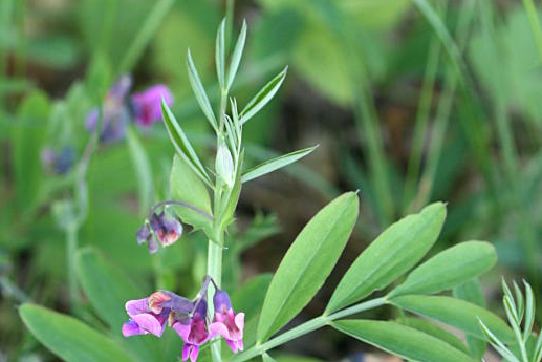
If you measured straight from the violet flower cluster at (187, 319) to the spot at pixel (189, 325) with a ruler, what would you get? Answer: Approximately 0.002m
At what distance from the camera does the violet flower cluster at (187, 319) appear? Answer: Approximately 0.335m
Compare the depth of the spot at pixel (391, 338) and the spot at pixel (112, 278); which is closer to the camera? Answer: The spot at pixel (391, 338)
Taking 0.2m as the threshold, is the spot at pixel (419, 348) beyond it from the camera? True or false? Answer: True
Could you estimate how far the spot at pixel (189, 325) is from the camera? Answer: Approximately 0.334m
